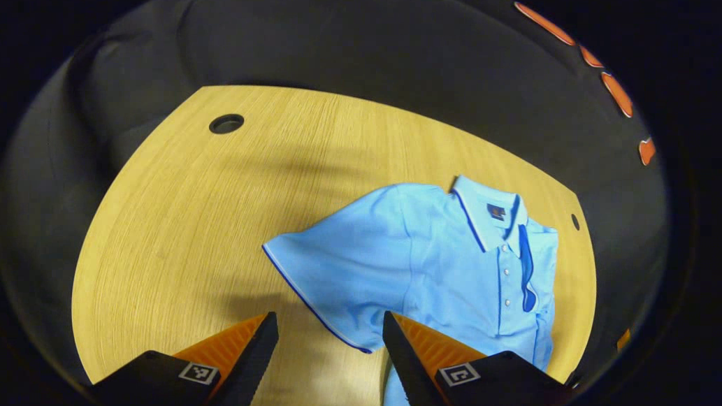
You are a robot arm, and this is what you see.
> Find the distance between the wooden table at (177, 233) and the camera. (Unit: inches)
That's 6.7 inches.
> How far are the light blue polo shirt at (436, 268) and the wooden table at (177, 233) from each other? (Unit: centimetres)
I'd say 27.9 centimetres.
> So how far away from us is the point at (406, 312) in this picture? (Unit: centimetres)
19.0 centimetres, roughly.
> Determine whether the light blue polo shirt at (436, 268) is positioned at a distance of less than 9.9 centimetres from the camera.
No.
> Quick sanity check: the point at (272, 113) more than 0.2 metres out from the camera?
Yes.
